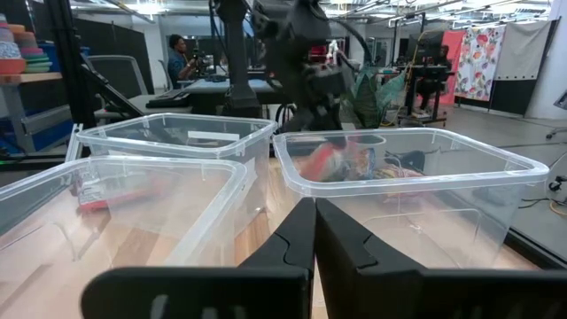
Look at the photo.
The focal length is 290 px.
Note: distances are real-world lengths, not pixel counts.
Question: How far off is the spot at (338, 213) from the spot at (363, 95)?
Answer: 0.539m

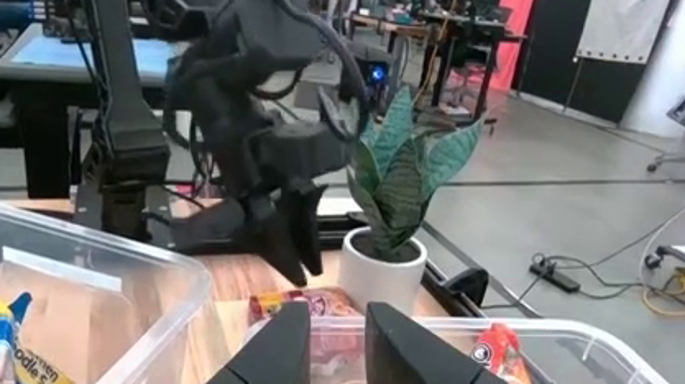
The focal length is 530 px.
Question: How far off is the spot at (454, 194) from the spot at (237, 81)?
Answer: 2.898m

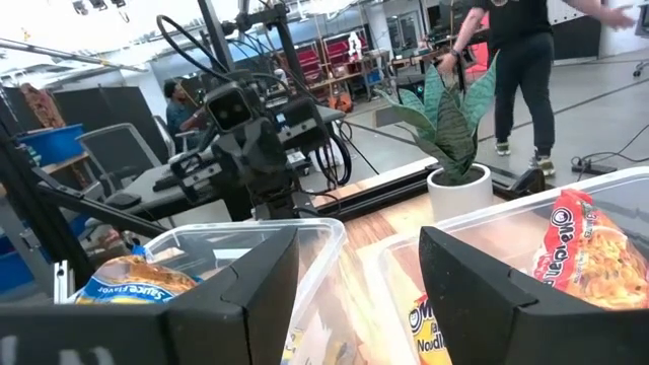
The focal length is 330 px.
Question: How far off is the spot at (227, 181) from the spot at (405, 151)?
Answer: 2.865m

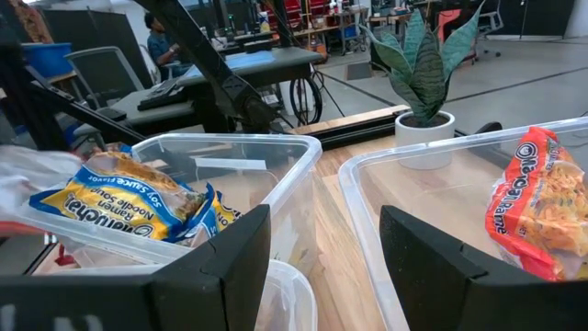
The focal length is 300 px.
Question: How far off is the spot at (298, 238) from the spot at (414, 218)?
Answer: 0.216m

